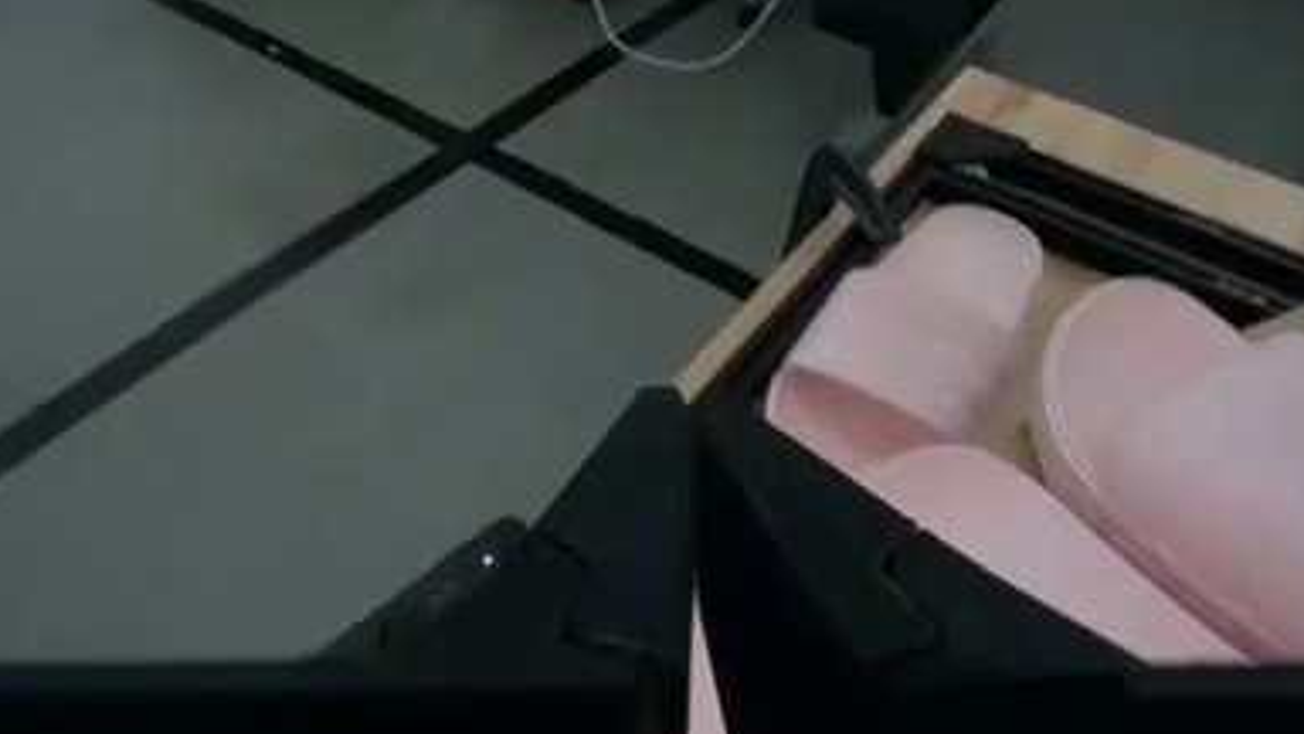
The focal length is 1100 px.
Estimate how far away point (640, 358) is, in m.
1.806
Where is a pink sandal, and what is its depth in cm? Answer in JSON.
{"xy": [888, 385], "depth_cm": 52.0}
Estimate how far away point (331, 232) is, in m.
2.017
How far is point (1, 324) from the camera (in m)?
1.784
